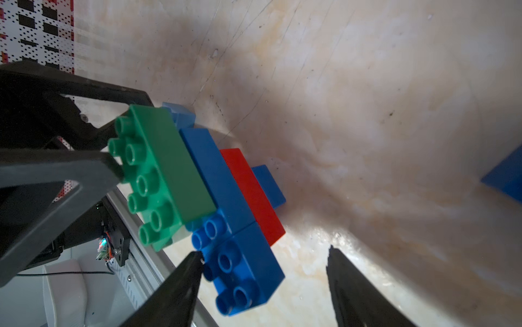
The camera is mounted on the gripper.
Laterally, the green brick seen at (171, 198) lies away from the gripper tips by 42 millimetres left.
